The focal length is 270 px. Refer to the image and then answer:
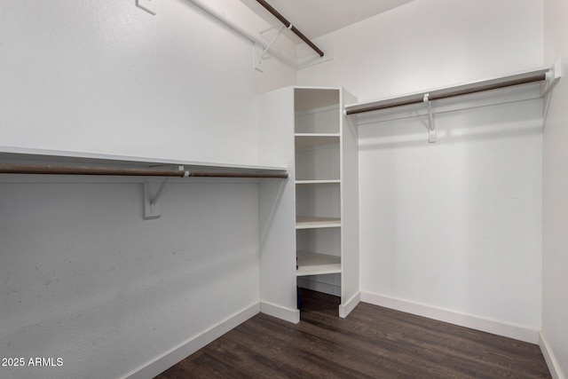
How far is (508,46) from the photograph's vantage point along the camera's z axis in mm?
1754

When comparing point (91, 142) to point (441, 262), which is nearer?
point (91, 142)

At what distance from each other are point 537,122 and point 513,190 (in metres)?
0.43

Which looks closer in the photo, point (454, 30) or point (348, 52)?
point (454, 30)

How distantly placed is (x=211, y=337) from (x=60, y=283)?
3.18ft

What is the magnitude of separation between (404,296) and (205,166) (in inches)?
71.8

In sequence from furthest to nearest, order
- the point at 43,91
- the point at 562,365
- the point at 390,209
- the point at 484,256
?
the point at 390,209 → the point at 484,256 → the point at 562,365 → the point at 43,91

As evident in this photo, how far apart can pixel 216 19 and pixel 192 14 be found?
21 cm

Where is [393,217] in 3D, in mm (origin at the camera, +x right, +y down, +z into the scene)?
(882, 229, 2201)

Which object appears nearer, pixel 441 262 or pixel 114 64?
pixel 114 64

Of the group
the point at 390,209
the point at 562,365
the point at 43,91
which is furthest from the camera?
the point at 390,209

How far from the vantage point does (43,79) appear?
1.10 metres

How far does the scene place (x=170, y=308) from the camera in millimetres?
1572

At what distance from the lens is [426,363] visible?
5.05ft

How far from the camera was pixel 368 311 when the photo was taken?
2176mm

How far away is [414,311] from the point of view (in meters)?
2.11

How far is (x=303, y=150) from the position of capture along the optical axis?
263 cm

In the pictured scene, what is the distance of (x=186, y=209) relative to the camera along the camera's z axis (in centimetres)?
167

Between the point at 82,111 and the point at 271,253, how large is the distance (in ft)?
4.84

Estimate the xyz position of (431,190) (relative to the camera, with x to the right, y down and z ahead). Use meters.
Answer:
(1.10, 0.01, 2.04)

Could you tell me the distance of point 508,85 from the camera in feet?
5.09

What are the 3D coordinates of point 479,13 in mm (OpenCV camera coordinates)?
(1316, -1182, 1839)

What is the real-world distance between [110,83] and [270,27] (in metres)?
1.45
